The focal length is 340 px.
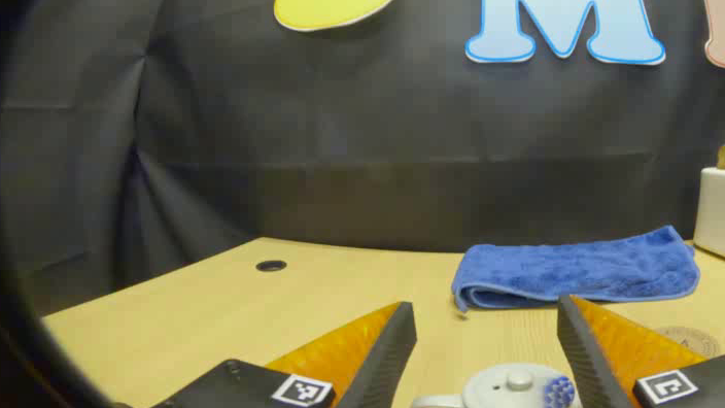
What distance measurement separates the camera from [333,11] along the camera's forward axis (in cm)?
62.3

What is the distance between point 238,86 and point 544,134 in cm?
71.1

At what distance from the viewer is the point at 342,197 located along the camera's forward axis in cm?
71.7

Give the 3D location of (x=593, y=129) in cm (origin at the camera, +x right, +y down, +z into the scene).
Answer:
(42.3, -15.5, 49.7)

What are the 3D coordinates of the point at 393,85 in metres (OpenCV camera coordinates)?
(0.052, -0.266, 0.629)

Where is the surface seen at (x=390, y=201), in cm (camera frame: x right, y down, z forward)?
(5.7, -0.6, 68.2)

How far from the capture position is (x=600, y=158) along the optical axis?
505 millimetres

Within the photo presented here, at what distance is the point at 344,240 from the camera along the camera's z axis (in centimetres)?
74.7

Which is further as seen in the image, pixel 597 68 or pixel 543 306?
pixel 597 68

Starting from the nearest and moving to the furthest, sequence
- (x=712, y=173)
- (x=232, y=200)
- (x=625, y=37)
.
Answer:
(x=712, y=173)
(x=625, y=37)
(x=232, y=200)

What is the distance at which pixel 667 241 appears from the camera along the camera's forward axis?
1.219ft

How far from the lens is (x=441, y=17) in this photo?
1.867 ft

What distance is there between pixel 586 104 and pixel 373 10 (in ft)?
1.63

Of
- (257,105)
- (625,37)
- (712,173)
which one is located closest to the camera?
(712,173)

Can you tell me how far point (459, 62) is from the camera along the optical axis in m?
0.57

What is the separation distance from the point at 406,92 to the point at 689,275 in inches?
24.32

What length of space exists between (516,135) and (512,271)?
30.0 cm

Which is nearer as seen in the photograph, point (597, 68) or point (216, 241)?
point (597, 68)

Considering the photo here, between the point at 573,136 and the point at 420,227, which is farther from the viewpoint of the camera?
the point at 420,227

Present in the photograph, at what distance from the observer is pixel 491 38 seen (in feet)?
1.76

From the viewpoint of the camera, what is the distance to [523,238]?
23.95 inches

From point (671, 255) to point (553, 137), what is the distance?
1.093ft

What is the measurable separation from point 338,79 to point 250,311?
0.52 m
